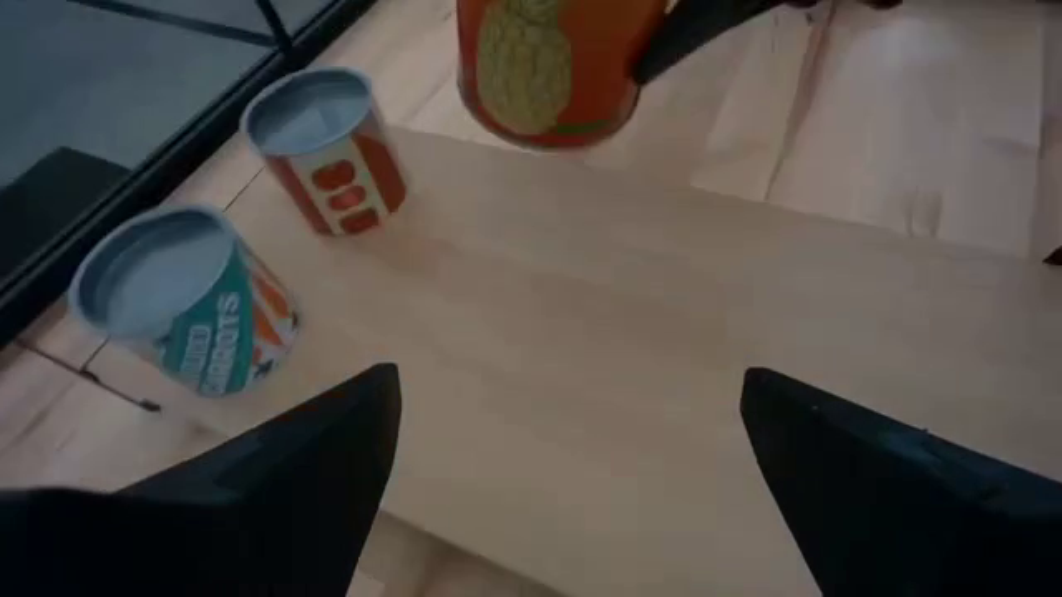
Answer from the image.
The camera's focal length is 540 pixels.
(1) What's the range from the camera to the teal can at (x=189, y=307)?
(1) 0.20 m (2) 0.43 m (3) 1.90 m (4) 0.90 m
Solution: (1) 0.20 m
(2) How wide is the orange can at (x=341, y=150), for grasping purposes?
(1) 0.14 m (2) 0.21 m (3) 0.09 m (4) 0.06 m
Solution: (4) 0.06 m
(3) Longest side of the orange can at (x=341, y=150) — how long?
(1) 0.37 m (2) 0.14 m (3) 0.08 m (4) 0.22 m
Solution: (3) 0.08 m
